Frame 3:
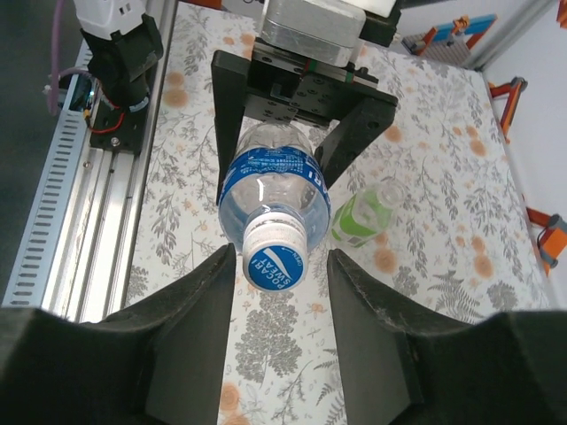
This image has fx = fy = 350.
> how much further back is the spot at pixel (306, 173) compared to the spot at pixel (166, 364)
Approximately 12.3 cm
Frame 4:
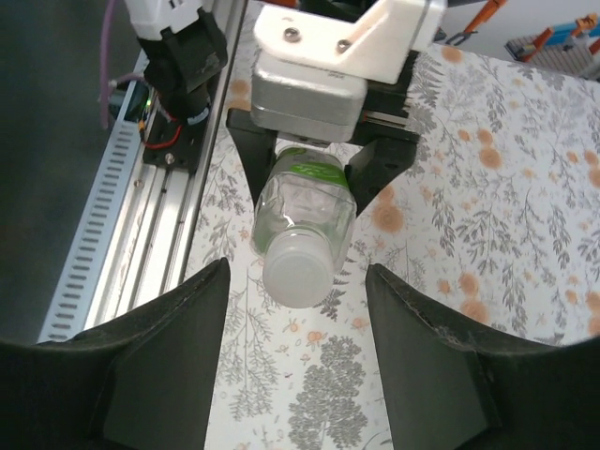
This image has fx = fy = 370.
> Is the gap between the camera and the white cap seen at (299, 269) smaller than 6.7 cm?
No
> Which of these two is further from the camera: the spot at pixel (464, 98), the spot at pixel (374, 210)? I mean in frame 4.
The spot at pixel (464, 98)
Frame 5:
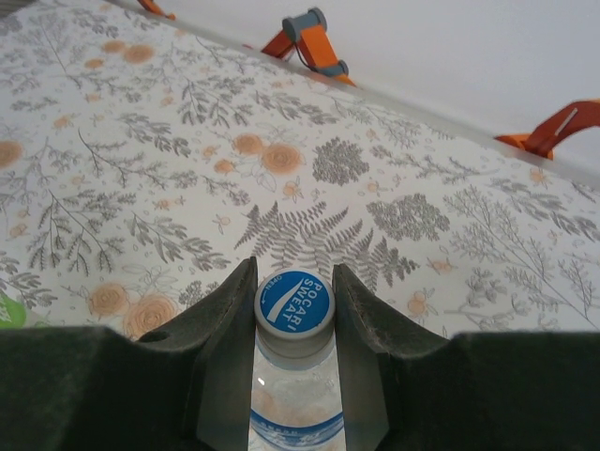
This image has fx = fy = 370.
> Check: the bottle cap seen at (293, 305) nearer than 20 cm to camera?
Yes
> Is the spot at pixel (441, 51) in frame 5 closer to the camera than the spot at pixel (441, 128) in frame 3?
Yes
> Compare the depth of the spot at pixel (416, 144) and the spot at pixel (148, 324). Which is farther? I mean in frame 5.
The spot at pixel (416, 144)
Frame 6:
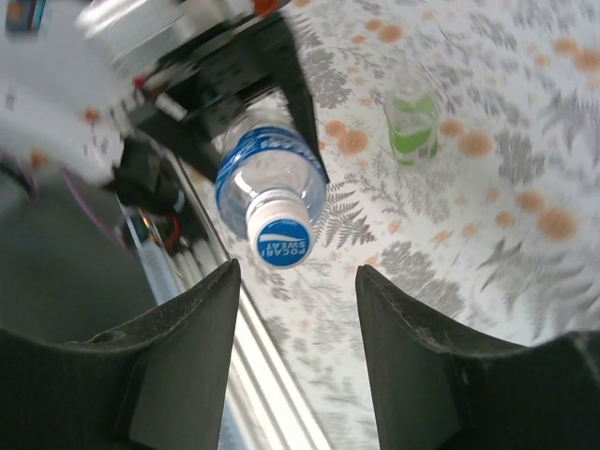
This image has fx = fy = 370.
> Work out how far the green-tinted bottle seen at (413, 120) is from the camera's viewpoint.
Approximately 42.5 cm
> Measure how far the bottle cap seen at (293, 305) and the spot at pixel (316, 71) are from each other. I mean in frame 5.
Approximately 42.5 cm
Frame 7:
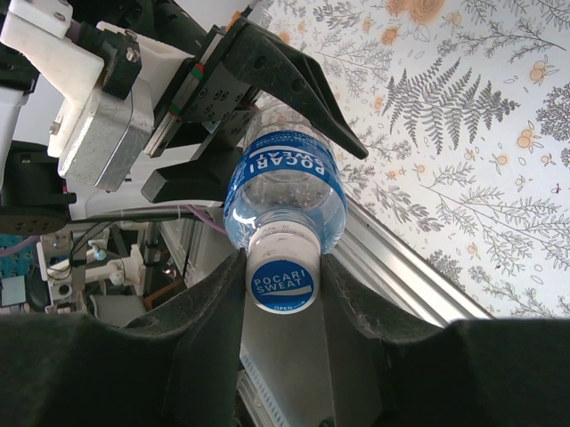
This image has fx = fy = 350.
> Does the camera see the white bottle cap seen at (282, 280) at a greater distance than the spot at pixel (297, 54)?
No
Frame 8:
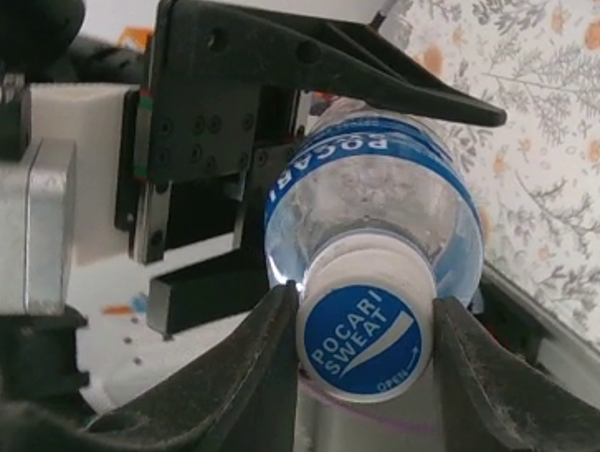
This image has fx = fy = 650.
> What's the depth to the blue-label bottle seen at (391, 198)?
Approximately 16.5 cm
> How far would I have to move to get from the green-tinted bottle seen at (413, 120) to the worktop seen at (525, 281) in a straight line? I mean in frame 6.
Approximately 23.0 cm
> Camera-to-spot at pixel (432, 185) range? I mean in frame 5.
Approximately 36.1 cm
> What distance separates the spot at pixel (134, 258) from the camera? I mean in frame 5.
Approximately 31.9 cm
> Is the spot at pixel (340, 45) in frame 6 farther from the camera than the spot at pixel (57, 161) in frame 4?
Yes
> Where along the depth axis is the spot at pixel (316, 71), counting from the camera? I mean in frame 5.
Approximately 48.5 cm
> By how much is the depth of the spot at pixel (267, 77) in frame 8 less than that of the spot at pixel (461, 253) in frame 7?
16.4 cm
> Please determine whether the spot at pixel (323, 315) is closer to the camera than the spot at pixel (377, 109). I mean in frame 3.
No
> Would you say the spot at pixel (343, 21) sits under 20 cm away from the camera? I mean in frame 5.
No
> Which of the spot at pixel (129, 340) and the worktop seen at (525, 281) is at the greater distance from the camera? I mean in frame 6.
The worktop seen at (525, 281)
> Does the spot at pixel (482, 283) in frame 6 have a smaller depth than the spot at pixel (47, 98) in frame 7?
Yes
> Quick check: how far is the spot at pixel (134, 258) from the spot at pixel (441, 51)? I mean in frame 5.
Approximately 36.7 cm
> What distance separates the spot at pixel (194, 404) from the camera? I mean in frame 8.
Approximately 8.4 cm
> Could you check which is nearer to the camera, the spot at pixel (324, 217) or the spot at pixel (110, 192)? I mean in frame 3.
The spot at pixel (324, 217)
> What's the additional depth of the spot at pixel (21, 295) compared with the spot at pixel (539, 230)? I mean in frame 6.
Approximately 21.9 cm
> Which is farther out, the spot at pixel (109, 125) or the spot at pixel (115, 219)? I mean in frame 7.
The spot at pixel (115, 219)
